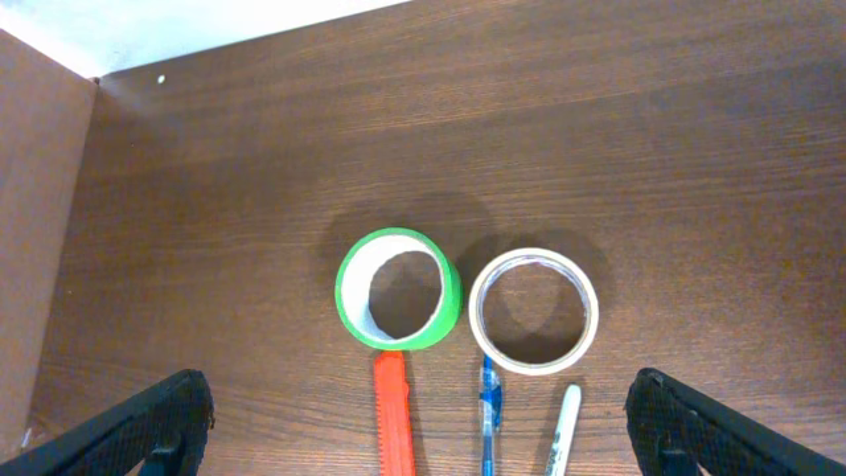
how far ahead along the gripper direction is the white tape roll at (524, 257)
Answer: 21.7 centimetres.
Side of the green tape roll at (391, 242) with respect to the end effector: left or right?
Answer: Left.
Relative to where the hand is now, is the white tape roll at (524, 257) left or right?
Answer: Right.
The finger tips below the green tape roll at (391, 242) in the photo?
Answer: Yes.
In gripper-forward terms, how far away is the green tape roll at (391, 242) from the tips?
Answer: 23.8 centimetres.
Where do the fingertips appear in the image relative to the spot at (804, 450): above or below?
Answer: Above.
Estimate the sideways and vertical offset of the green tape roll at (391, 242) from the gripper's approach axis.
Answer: 2.5 centimetres to the left, 8.2 centimetres down.
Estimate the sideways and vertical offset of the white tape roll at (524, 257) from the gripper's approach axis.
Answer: 7.7 centimetres to the right, 8.4 centimetres down.
